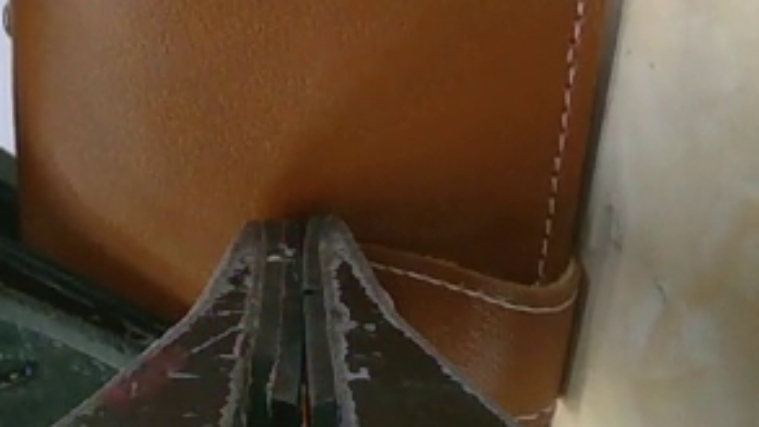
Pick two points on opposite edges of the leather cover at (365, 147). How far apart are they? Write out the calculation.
Physical span ~ 7.4 cm
Edges: (16, 114), (581, 168)
Span in pixels = sqrt((581 - 16)**2 + (168 - 114)**2) = 568 px
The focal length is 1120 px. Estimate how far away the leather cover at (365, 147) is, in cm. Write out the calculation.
Depth = focal length * physical span / span in pixels = 1120 * 7.4 / 568 = 14.6 cm
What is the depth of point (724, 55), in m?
0.116
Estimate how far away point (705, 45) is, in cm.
12.0
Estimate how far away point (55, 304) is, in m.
0.150
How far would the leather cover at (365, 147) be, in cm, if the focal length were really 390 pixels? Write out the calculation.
Depth = focal length * physical span / span in pixels = 390 * 7.4 / 568 = 5.1 cm
